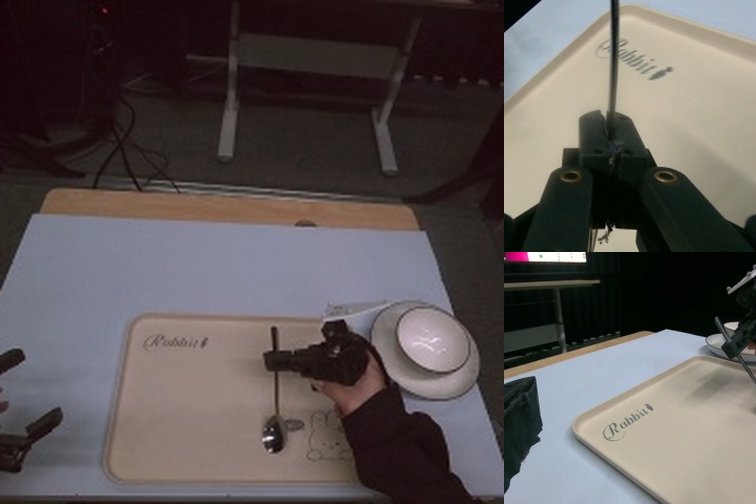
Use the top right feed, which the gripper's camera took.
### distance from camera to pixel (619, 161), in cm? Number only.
8

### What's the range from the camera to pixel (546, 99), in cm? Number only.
28

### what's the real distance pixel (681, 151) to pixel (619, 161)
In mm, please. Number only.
113

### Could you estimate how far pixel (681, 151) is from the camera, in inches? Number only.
7

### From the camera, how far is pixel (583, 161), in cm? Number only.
8

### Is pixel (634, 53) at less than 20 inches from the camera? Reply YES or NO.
YES

